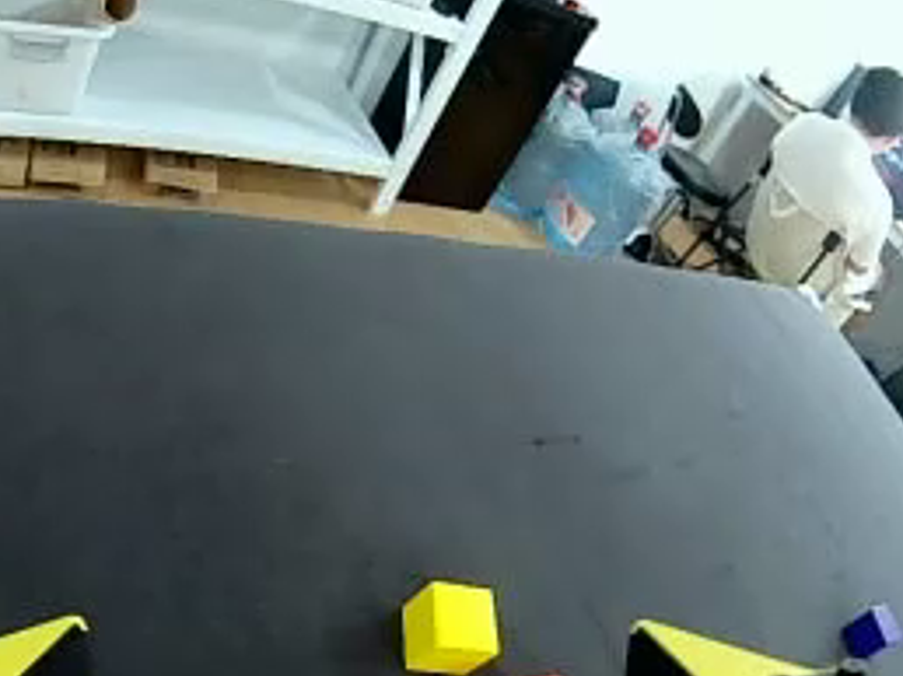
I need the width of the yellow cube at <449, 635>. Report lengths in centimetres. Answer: 3.9
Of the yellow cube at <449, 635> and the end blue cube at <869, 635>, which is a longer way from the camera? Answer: end blue cube
